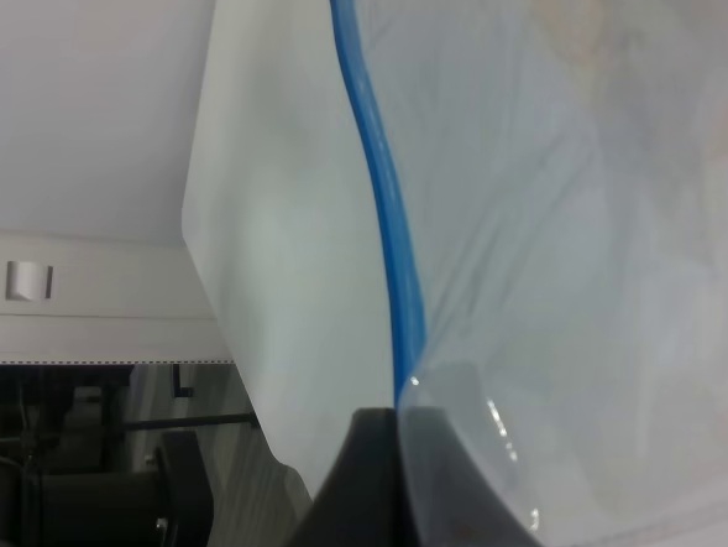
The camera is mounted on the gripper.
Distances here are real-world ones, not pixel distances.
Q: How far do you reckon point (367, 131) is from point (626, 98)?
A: The distance from point (367, 131) to point (626, 98) is 17.7 centimetres.
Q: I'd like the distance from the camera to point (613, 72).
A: Judging by eye, point (613, 72) is 24.4 centimetres from the camera.
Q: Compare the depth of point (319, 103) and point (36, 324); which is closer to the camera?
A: Of point (319, 103) and point (36, 324), the shallower in depth is point (319, 103).
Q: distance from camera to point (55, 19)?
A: In camera coordinates, point (55, 19) has a depth of 63.2 centimetres.
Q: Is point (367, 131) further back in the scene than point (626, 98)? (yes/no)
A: Yes.
